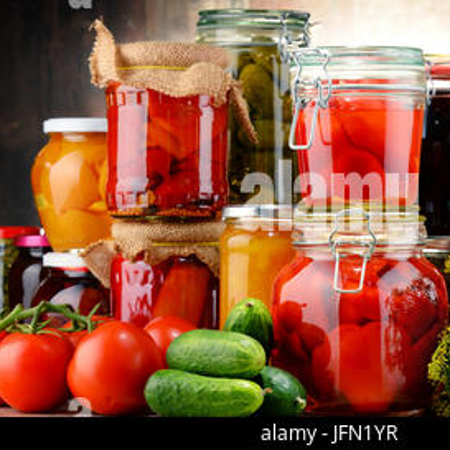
The glass jar with metal lid located at (360, 312): how wide? [metres]
The glass jar with metal lid located at (360, 312): about 0.14 m.

Tell me how long the green cucumber located at (201, 394) is, end to end. [metres]
Roughly 0.09 m.

Estimate the camera's range to the green cucumber located at (201, 394). [metres]
The green cucumber located at (201, 394) sits about 1.23 m away.

How far from the camera would you say the glass jar with metal lid located at (360, 312) is? [metres]
1.28 m, roughly.

